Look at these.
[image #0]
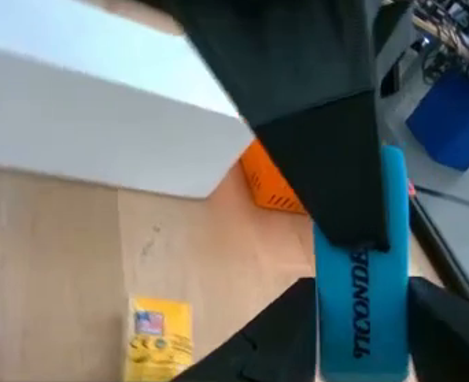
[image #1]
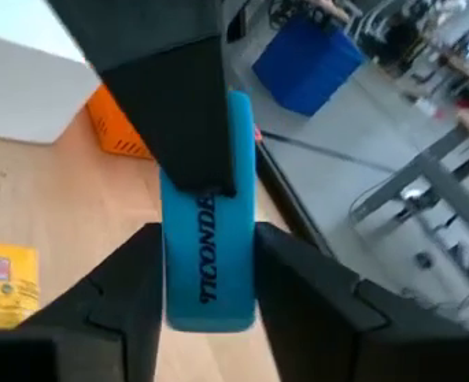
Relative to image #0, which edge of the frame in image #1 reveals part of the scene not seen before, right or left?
right
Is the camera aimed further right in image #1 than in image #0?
yes
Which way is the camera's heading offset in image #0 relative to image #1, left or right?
left
